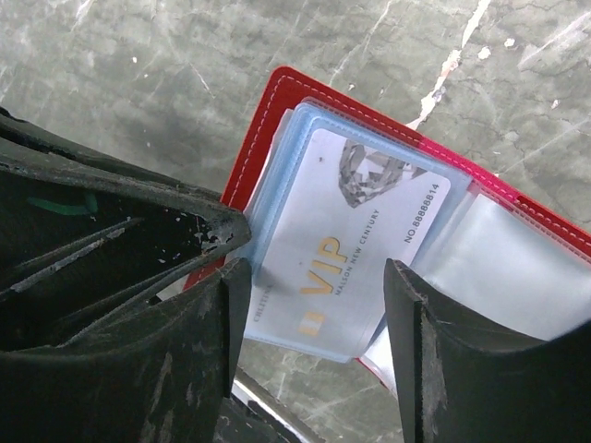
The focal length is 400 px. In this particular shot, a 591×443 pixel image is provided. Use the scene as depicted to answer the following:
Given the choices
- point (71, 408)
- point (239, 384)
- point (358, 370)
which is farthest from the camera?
point (239, 384)

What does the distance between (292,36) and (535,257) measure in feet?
0.43

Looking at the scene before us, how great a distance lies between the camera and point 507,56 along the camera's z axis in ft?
0.44

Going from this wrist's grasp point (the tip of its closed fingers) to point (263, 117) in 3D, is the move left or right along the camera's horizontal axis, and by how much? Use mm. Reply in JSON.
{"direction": "left", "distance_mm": 19}

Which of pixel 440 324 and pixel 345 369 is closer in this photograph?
pixel 440 324

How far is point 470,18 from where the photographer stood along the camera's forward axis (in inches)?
5.46

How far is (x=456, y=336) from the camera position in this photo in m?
0.07

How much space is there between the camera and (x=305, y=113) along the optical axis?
13.2cm

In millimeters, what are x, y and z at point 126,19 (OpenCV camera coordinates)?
(-88, -106, 218)

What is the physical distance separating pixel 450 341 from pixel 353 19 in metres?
0.14

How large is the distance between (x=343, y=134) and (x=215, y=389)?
0.280ft

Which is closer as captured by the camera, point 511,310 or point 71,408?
point 71,408

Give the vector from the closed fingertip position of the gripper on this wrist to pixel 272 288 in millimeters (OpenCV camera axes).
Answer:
(-17, 8, 7)

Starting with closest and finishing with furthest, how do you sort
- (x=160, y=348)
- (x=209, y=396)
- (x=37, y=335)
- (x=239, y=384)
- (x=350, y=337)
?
(x=160, y=348) → (x=209, y=396) → (x=37, y=335) → (x=350, y=337) → (x=239, y=384)

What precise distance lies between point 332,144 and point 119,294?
3.36 inches

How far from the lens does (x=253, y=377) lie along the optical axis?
0.23 metres

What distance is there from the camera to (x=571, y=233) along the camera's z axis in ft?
0.41

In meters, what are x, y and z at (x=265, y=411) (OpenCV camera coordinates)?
(-0.016, 0.105, 0.225)

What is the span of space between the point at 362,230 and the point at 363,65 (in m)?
0.07

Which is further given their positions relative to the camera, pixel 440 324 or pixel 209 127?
pixel 209 127

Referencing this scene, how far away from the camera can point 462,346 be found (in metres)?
0.06

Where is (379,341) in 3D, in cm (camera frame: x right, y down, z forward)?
(3.7, 5.2, 17.2)

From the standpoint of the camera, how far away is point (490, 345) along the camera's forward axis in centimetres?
6.2

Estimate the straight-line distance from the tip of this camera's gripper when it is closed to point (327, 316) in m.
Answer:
0.03

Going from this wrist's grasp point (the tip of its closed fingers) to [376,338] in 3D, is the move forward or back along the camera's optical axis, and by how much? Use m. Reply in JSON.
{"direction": "forward", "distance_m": 0.022}

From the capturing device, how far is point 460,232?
0.15 meters

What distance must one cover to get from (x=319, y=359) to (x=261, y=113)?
12.6 cm
